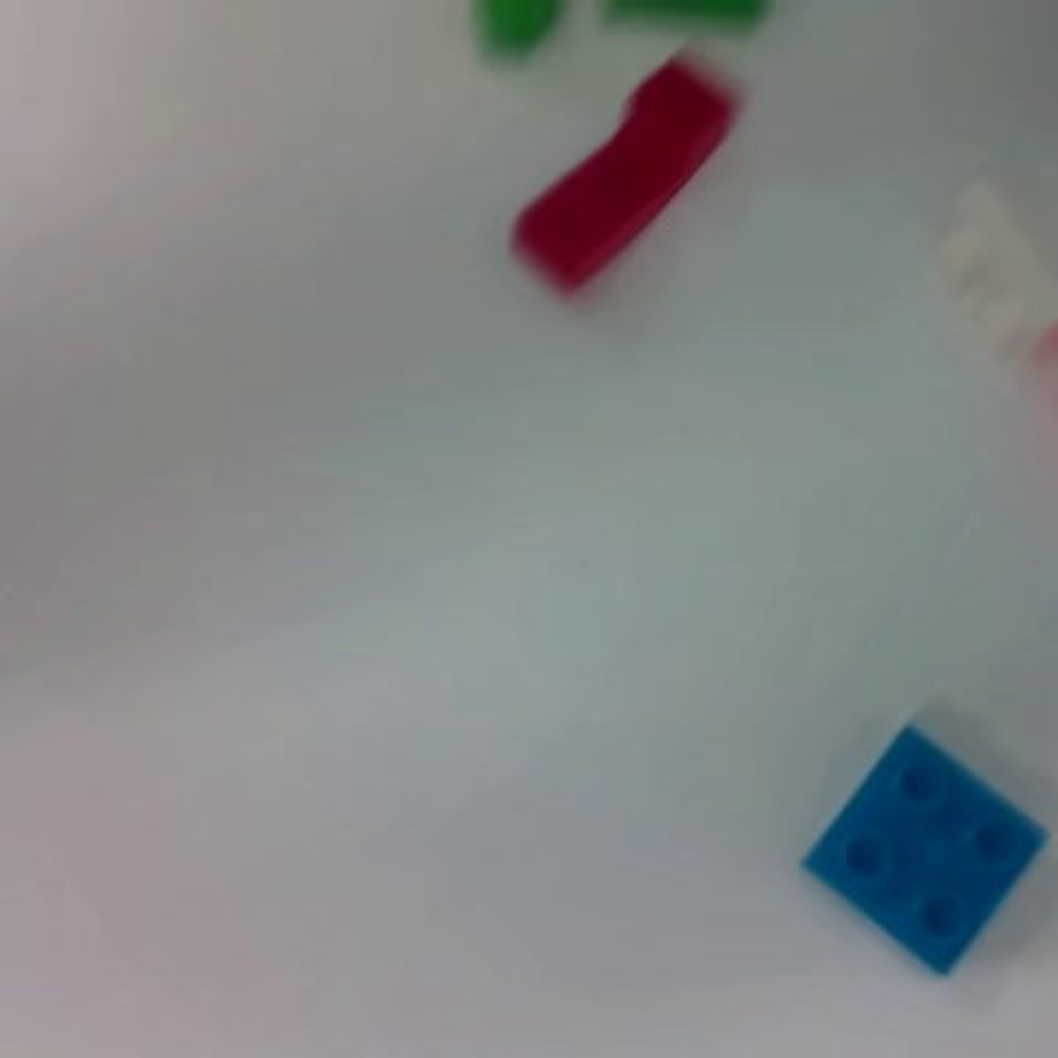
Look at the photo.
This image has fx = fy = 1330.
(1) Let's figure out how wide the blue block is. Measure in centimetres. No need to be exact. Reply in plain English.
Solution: Measured across, the blue block comes to 3 cm.
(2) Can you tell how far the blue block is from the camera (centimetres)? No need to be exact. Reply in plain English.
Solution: From the look of it, the blue block is 23 cm from the camera.
